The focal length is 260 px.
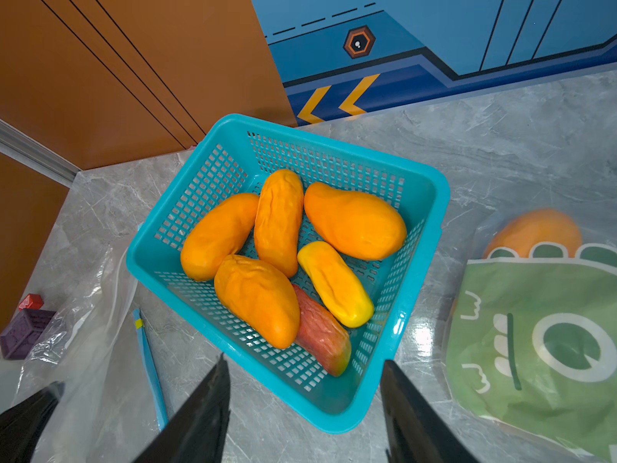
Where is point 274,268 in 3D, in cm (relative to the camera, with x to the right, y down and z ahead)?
(-4.2, 4.1, 31.4)

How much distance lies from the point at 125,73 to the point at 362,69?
40.2 cm

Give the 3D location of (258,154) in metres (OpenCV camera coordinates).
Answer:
(-0.084, -0.122, 0.433)

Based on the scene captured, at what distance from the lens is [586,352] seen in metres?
0.190

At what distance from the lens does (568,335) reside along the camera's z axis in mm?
199

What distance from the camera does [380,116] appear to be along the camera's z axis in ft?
1.523

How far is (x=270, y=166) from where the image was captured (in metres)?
0.440

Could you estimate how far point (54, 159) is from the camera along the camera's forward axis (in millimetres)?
618

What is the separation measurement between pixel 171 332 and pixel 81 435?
0.176 m

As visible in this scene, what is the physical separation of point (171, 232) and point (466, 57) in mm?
526

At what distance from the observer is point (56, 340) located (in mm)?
454

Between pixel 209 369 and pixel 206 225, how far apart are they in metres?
0.193

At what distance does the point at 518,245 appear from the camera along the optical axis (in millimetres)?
263

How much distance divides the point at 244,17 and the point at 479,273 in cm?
42.7

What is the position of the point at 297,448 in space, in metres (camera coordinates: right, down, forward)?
(-0.014, 0.239, 0.311)

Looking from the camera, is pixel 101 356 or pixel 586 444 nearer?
pixel 586 444

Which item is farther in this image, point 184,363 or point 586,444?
point 184,363

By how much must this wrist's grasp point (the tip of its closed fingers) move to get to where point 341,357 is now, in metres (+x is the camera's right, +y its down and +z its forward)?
(0.037, 0.081, 0.196)

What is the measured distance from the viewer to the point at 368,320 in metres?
0.317

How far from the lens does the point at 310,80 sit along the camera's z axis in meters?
0.444

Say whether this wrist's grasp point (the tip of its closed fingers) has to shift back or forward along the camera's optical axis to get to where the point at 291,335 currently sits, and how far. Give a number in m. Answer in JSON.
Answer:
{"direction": "forward", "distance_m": 0.173}

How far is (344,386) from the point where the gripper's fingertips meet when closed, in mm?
204

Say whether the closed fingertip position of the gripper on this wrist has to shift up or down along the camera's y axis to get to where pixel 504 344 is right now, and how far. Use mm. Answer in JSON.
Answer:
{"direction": "down", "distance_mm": 43}

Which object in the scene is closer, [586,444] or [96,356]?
[586,444]

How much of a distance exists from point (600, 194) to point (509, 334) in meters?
0.251

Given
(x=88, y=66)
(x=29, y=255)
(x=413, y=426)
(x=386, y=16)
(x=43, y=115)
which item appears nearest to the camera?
(x=413, y=426)

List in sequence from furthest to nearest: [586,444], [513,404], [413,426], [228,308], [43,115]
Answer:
1. [43,115]
2. [228,308]
3. [513,404]
4. [586,444]
5. [413,426]
